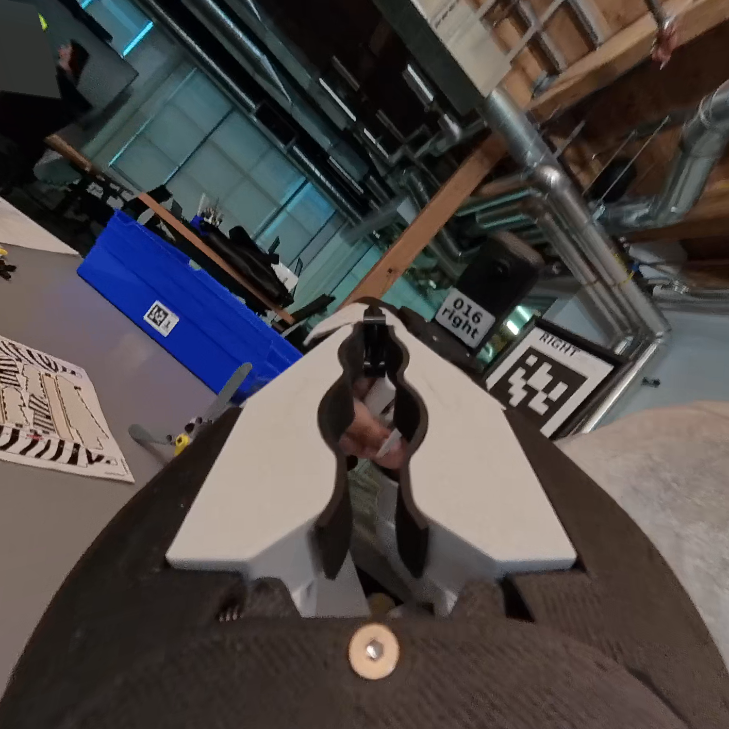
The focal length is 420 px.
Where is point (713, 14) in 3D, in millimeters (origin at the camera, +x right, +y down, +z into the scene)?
(1555, -1549, 1781)

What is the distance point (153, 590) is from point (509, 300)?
26.6 cm

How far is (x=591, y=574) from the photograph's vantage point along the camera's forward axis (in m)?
0.061

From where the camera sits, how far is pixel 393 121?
433.0 centimetres

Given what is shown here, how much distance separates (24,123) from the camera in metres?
1.986

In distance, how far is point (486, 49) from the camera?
2.463 meters

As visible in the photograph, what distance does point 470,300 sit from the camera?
0.295 m

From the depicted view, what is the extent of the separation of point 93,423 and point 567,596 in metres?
0.317

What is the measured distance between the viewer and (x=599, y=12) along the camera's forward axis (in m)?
2.484

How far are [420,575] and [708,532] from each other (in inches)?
11.60

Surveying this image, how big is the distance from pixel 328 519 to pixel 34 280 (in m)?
0.513

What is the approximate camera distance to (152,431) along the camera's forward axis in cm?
34.3

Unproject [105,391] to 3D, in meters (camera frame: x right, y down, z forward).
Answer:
(-0.208, 0.022, 0.348)

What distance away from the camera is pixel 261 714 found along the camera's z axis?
0.045 meters

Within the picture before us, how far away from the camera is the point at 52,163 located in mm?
4223

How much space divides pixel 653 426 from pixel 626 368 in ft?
1.543

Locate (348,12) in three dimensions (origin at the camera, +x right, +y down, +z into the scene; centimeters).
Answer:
(-11.1, -303.4, 361.8)
